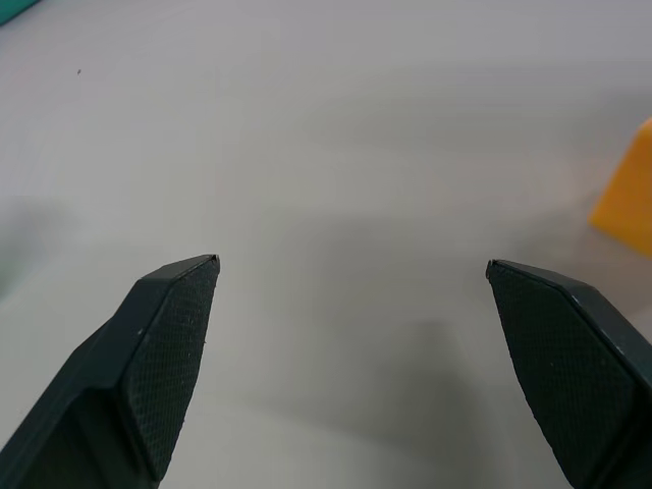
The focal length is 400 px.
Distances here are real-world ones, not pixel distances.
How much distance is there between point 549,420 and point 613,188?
0.078 meters

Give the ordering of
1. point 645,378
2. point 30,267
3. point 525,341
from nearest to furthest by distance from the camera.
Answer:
point 645,378 < point 525,341 < point 30,267

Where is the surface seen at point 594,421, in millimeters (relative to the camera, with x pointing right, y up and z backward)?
(43, -28, -63)

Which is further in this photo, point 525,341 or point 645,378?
point 525,341

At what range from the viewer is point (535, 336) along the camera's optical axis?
80 millimetres

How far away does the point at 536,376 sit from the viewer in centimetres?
7.9

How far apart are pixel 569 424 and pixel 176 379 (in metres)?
0.070

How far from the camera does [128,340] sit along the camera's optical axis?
61 millimetres

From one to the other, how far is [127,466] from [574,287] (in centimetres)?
8.2

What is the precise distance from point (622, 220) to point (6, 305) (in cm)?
23.4

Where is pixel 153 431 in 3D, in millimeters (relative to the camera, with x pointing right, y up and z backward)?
(-28, -30, -65)

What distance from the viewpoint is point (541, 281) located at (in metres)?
0.079

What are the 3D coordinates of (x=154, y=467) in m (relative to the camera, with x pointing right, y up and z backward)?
(-0.028, -0.036, -0.065)

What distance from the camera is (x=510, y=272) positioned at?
92 millimetres

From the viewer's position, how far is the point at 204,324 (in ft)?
0.299

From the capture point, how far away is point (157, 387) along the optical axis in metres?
0.066

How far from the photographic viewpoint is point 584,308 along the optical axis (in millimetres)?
68

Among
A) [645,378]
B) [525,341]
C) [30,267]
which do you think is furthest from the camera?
[30,267]

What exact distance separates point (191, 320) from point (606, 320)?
2.97 inches

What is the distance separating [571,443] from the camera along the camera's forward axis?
6.8cm

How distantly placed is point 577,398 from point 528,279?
2.5cm
